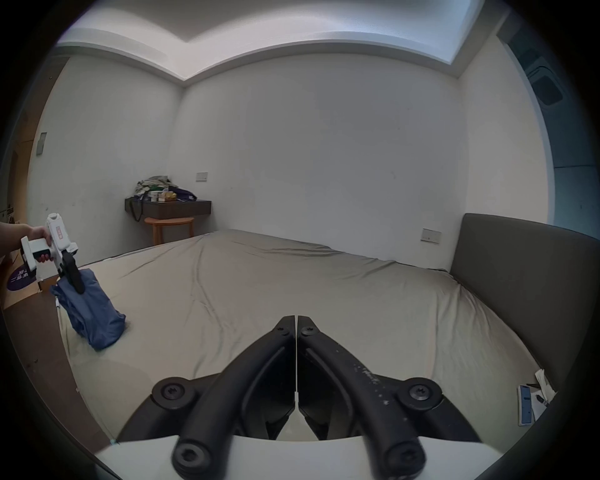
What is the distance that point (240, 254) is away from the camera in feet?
3.288

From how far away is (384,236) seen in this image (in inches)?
49.17

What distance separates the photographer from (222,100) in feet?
4.631

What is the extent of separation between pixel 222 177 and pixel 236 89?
1020mm

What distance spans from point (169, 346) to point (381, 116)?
68.24 inches

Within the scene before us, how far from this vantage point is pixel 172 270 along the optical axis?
0.656 m

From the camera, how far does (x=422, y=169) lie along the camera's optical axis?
1069 millimetres

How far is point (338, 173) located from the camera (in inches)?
49.91

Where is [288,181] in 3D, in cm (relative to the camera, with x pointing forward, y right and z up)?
(138.8, -9.5, 48.4)

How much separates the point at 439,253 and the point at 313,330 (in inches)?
59.76

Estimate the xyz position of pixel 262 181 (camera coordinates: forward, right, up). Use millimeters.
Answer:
(1452, -329, 513)

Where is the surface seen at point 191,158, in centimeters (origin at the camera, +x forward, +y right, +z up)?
(164.0, -124.7, 94.1)

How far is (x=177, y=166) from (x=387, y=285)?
2.440m

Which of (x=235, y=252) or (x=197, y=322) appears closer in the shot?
(x=197, y=322)

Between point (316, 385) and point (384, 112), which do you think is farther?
point (384, 112)

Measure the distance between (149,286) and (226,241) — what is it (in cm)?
73.6

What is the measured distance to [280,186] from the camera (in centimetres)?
141.5

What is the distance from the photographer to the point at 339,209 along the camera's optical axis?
4.319ft

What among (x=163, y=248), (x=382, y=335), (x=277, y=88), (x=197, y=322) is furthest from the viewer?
(x=277, y=88)

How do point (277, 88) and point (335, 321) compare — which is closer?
point (335, 321)

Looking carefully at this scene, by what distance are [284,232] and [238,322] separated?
3.507 feet

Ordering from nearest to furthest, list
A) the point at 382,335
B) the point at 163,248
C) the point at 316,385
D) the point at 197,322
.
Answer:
1. the point at 316,385
2. the point at 197,322
3. the point at 382,335
4. the point at 163,248

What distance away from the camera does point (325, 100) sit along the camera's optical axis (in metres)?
1.169
